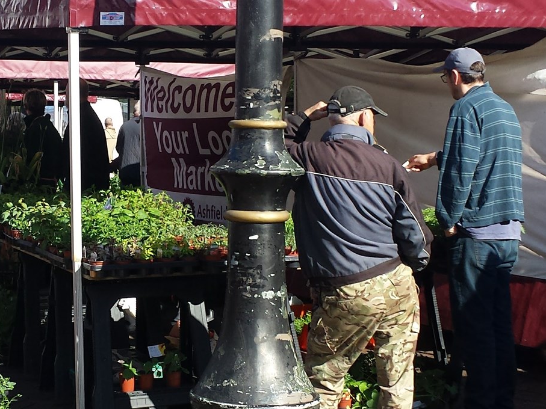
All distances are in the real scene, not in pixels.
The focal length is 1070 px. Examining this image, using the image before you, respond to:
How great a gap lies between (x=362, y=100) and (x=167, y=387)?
6.30 feet

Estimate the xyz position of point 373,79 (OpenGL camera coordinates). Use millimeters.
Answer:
(691, 876, -7630)

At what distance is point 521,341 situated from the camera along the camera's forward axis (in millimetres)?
6409

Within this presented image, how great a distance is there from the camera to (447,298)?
6.66 m

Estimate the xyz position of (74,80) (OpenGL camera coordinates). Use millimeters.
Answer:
(-942, 595, -5036)

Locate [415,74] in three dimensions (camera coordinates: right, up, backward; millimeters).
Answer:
(931, 862, -7269)

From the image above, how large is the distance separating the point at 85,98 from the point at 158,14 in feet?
23.8

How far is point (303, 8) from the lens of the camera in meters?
4.93

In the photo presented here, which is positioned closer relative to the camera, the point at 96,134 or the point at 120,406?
the point at 120,406

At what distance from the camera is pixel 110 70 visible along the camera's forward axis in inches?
447

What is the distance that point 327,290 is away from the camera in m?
4.65

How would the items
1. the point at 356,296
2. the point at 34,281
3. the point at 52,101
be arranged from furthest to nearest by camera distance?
1. the point at 52,101
2. the point at 34,281
3. the point at 356,296

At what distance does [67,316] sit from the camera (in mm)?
6072

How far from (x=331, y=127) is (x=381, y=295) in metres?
0.79

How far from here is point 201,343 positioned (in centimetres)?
549

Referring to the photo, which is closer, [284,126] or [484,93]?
[284,126]

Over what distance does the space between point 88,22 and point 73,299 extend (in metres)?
1.88

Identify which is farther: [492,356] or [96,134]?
[96,134]

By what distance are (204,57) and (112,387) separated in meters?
4.23

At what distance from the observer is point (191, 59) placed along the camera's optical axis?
9.07 m

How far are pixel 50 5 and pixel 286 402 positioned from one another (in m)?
2.19

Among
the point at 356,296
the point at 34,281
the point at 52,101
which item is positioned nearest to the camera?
the point at 356,296

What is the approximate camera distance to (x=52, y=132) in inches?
287
